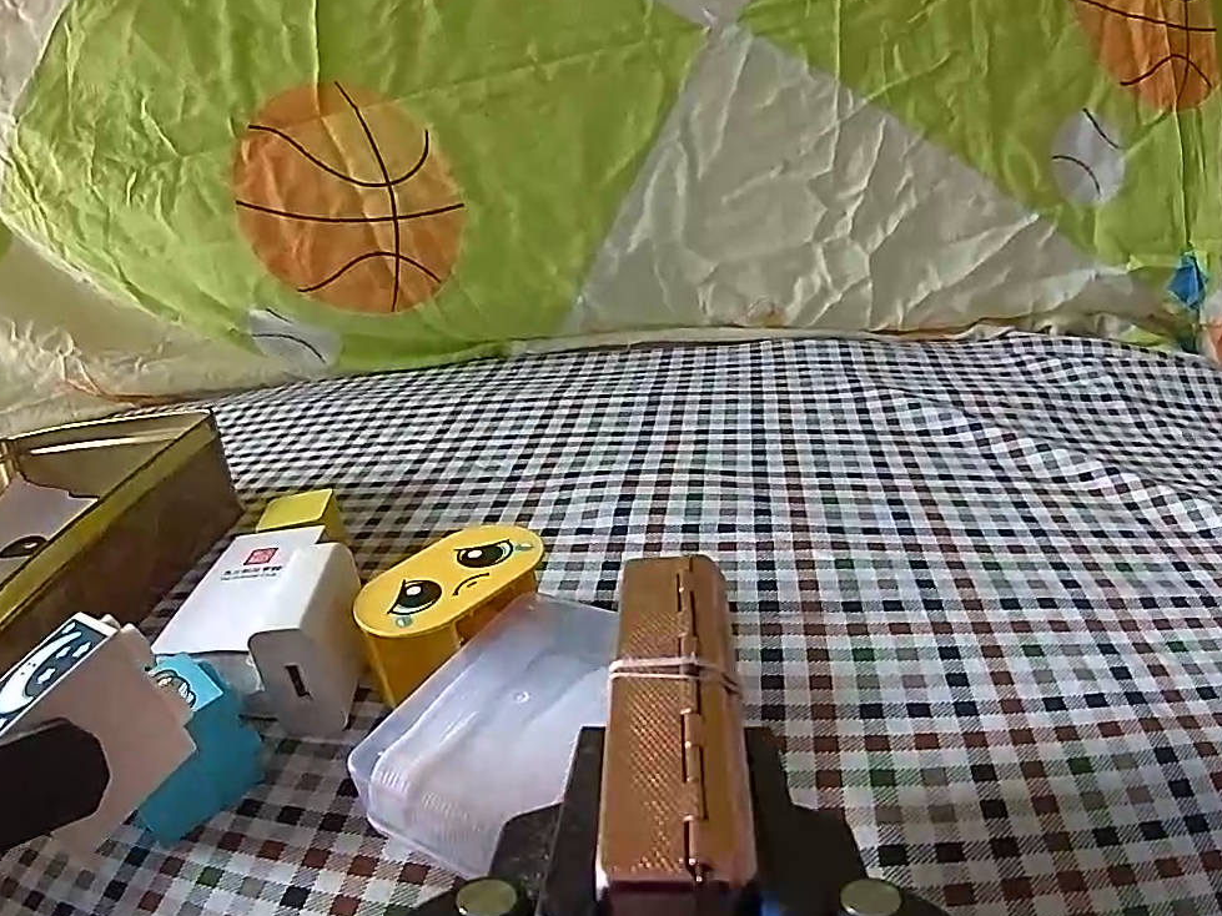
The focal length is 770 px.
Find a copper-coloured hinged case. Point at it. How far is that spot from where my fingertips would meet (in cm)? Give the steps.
Where the fingertips would meet: at (674, 763), depth ≈ 12.9 cm
Copper-coloured hinged case: at (669, 705), depth ≈ 10.3 cm
Ahead = object depth - fingertip depth = 10.3 - 12.9 = -2.6 cm
Right of the fingertips ≈ -0.1 cm
Down from the fingertips ≈ -1.6 cm
Distance = √(ahead² + right² + down²) = √((-2.6)² + (-0.1)² + (-1.6)²) = 3.1 cm
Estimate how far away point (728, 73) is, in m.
0.385
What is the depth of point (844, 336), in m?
0.475
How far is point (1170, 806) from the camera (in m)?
0.155
